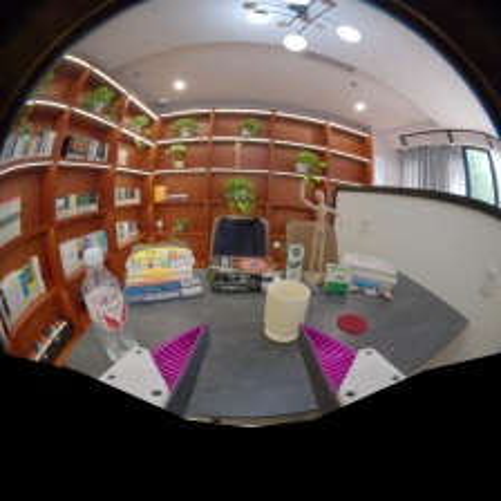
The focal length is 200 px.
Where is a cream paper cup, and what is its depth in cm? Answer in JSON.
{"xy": [285, 307], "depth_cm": 35.2}
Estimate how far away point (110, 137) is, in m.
1.334
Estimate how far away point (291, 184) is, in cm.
255.3
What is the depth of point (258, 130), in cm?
218.8
